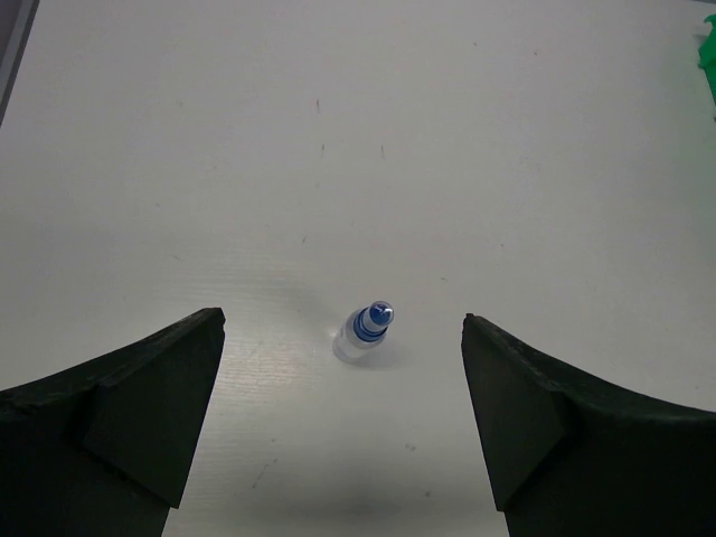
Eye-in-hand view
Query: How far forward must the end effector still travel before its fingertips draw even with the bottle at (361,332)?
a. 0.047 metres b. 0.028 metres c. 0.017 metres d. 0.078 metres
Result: d.
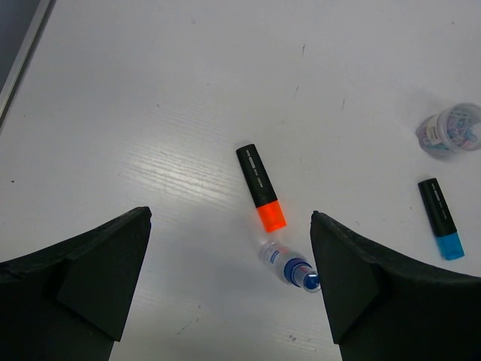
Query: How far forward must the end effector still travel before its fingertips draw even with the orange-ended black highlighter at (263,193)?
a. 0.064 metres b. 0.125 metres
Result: b.
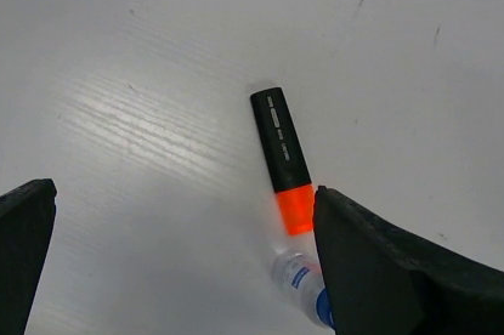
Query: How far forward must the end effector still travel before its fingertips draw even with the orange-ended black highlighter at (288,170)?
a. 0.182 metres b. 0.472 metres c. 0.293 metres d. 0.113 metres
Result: d.
